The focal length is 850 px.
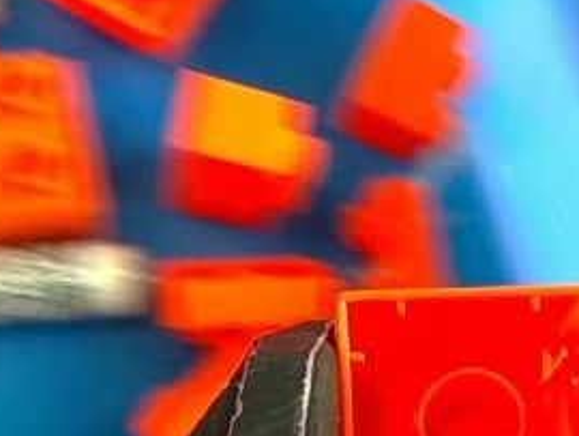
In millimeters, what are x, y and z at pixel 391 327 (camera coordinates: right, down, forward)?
(12, 13, 102)

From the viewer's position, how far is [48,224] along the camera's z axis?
15.5cm

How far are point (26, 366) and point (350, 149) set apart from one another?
78 mm

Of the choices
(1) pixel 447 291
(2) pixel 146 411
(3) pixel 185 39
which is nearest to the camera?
(1) pixel 447 291

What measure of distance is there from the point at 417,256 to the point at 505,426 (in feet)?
0.24

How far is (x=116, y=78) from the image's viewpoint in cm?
18.2

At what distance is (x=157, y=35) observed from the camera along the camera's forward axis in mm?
181

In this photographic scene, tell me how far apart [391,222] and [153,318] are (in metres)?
0.05

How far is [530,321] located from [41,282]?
8.8 centimetres

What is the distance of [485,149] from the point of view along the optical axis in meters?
0.19

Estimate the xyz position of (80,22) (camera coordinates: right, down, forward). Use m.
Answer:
(-0.042, -0.039, 0.185)

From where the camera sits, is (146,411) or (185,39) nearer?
(146,411)

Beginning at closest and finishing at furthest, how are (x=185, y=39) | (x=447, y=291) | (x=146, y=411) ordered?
1. (x=447, y=291)
2. (x=146, y=411)
3. (x=185, y=39)

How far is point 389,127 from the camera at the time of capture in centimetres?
17.9

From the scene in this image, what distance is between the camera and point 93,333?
6.32 inches

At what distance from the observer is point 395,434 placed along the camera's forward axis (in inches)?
3.90

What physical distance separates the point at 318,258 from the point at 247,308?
0.083ft

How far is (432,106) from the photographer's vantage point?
0.18 meters

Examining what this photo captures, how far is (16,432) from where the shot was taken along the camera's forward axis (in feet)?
0.50

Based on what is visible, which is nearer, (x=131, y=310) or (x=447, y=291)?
(x=447, y=291)

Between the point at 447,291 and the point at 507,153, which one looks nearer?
the point at 447,291

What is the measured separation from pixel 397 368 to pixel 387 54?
0.315 ft

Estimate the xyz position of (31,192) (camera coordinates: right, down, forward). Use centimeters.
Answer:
(-4.4, -0.4, 15.4)
